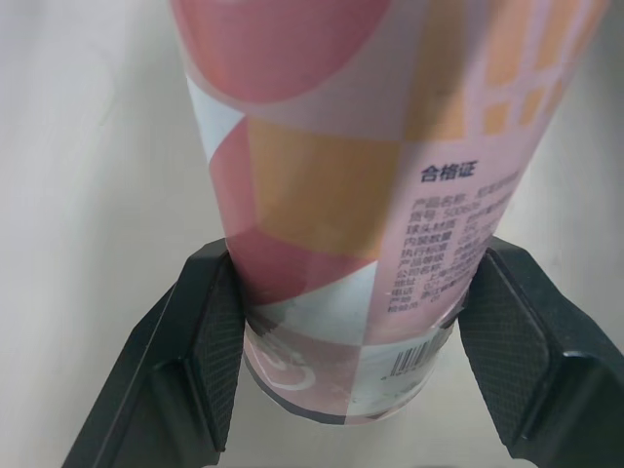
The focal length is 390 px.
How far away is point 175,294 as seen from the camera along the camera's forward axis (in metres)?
0.07

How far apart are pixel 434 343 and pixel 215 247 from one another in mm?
48

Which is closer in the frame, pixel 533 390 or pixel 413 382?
pixel 533 390

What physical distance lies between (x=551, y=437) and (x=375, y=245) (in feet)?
0.14

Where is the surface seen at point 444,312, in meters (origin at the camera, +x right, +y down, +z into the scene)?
(0.024, 0.014, 0.069)

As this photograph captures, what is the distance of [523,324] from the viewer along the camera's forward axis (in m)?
0.06

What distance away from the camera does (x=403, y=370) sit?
0.08m

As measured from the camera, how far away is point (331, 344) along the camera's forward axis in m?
0.07

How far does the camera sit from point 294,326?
0.229 feet

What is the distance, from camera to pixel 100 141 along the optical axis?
0.601 ft

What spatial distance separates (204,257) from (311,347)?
2.7cm

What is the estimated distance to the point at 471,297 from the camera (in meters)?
0.08

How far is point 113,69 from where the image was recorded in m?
0.20

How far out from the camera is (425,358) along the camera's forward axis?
0.08 meters

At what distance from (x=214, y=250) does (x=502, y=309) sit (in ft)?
0.18

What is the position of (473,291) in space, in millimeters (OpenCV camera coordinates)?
(32, 11, 78)

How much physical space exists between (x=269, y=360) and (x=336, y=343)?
2.1 centimetres

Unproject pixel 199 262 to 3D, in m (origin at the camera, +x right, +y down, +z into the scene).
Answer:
(-0.022, 0.005, 0.074)

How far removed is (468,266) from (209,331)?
0.04 meters
